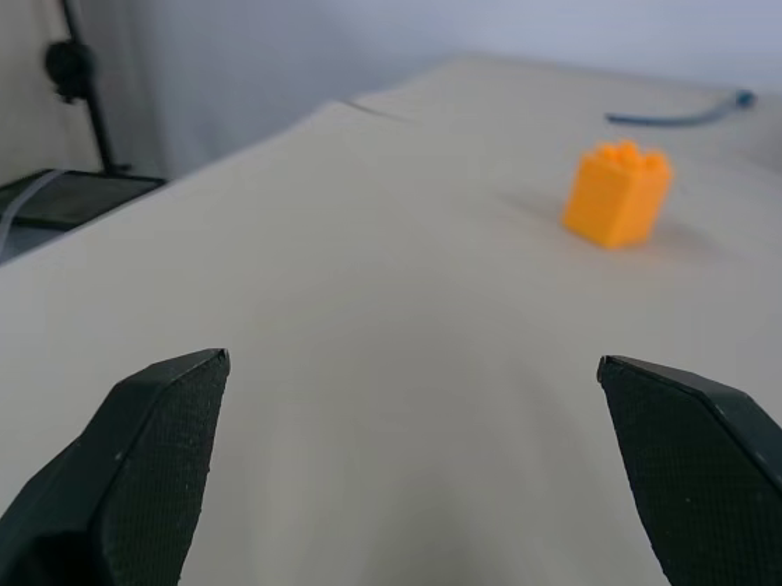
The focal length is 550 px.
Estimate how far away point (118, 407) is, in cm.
7.0
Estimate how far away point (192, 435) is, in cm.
8.4
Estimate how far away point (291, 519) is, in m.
0.150
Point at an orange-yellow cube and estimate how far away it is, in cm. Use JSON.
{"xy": [617, 196], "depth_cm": 28.3}
